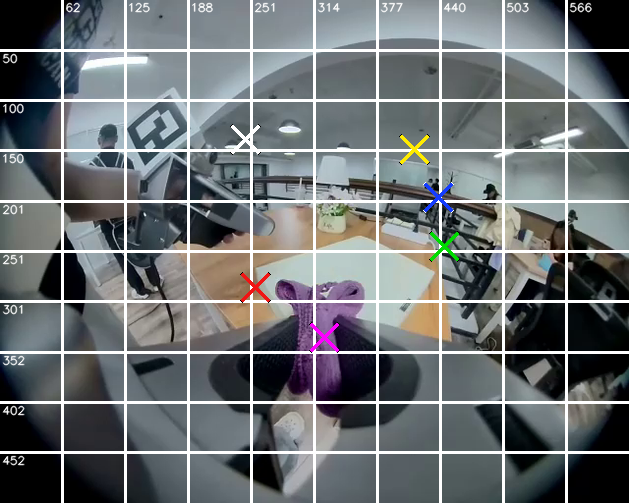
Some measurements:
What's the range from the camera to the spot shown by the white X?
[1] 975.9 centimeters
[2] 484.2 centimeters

2

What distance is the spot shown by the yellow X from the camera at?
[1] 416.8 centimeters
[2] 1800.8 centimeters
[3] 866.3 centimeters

1

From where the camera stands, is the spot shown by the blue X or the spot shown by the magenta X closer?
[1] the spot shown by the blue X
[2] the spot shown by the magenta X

2

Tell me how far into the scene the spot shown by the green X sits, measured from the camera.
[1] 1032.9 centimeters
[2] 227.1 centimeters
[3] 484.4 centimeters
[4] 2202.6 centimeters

2

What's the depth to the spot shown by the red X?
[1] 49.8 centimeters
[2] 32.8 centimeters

2

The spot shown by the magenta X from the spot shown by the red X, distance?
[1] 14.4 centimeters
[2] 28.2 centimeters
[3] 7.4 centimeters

2

